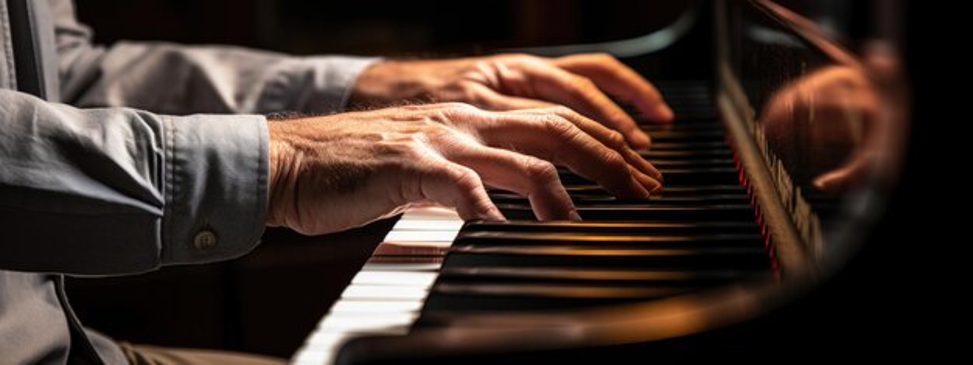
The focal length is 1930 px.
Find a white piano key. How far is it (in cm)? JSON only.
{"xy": [367, 322], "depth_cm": 90.4}
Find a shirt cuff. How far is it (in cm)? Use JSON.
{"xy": [213, 187], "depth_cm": 104.8}
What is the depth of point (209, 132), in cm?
105.3
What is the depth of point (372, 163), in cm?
100.6
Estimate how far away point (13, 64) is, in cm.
124.7
